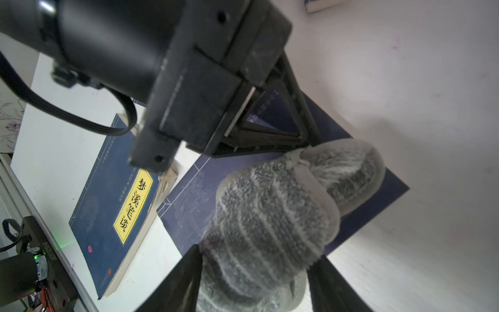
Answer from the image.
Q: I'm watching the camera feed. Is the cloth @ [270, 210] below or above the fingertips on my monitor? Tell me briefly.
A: In the image, the cloth @ [270, 210] is above the fingertips.
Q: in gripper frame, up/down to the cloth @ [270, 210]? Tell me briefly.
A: Roughly 29 mm up.
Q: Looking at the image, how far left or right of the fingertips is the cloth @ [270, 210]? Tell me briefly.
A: Best guess: 10 mm right.
